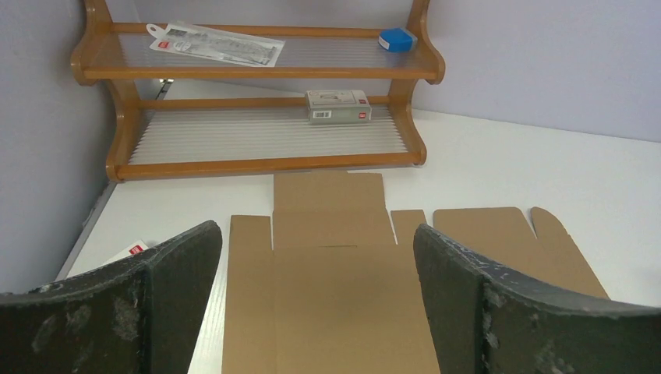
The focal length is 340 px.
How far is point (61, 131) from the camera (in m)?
0.425
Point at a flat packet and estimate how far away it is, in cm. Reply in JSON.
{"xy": [217, 44], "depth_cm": 48.2}
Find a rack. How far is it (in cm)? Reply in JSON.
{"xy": [256, 163], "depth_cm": 52.2}
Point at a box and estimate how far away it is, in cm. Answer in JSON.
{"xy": [334, 288], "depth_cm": 44.2}
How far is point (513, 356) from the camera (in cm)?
6.9
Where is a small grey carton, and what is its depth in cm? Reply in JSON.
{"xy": [339, 107], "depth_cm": 59.5}
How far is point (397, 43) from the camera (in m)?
0.522
